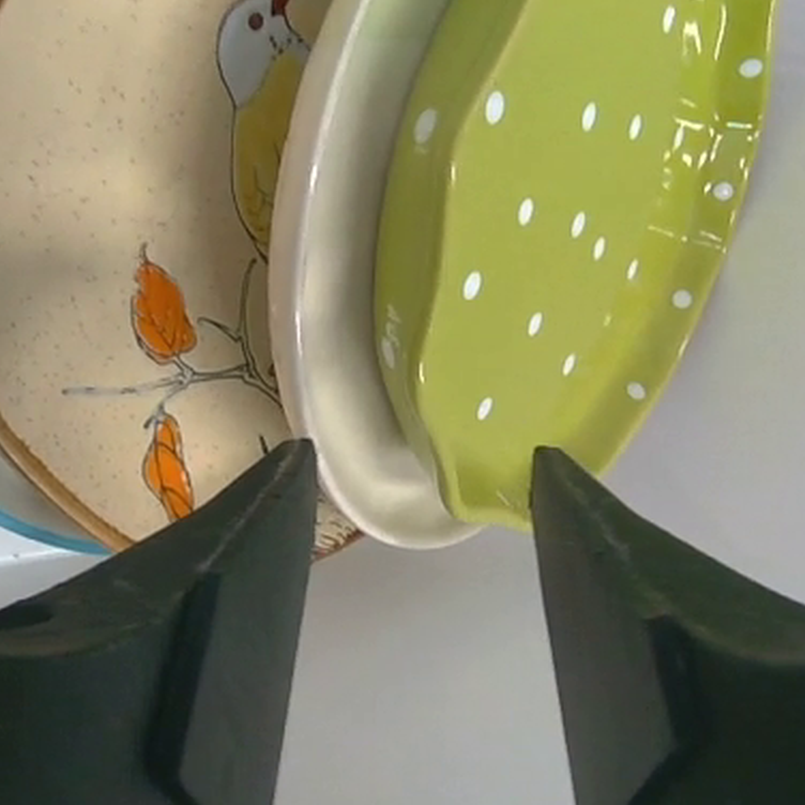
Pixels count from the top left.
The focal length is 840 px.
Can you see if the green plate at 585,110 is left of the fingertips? No.
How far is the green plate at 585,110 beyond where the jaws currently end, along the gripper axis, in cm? 11.2
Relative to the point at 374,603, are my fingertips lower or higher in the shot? Higher.
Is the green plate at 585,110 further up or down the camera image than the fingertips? Up.
